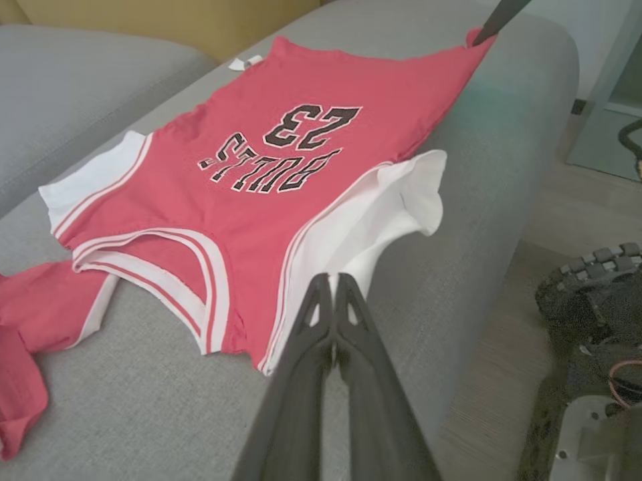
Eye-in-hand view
From where this photo was taken, how far away is the spot at pixel (274, 184), in inches? Roughly 12.0 in
How far is the spot at pixel (144, 266) from me, looking through this camera, in inches? Roughly 10.9 in
Tell me the distance from the viewpoint to the spot at pixel (299, 355). Use inches. Roughly 2.8 in
How far does the spot at pixel (407, 314) lie from the point of view of this shot, in inches? Roughly 10.0 in
Which is nearest the camera out of the spot at pixel (11, 32) and the spot at pixel (400, 210)? The spot at pixel (400, 210)
What distance is the spot at pixel (140, 159) from the camera at, in inches? Roughly 14.5 in
Based on this photo, what's the distance between the spot at pixel (299, 355) and the spot at pixel (144, 266), in inches? Roughly 9.9 in
How distant is the spot at pixel (140, 159) from the spot at pixel (407, 314), in inches? Roughly 12.9 in
